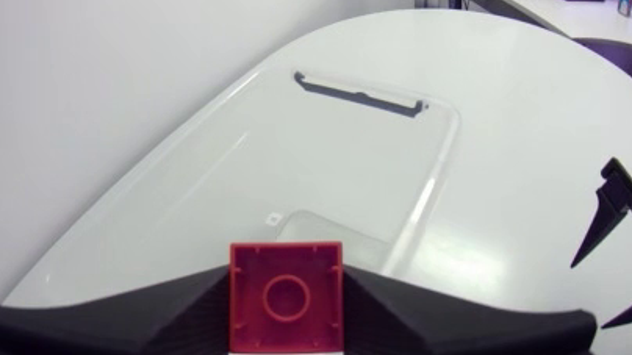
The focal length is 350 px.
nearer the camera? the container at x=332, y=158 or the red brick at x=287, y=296 red brick
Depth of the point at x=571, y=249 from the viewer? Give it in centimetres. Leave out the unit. 33.9
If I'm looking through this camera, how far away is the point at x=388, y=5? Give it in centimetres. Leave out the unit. 118.5
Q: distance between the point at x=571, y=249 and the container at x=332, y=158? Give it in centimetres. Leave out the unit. 33.8
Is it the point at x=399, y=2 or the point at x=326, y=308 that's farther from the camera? point at x=399, y=2
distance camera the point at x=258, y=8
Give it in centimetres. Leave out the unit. 65.7
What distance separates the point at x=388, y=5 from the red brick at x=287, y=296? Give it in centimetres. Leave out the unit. 130.6
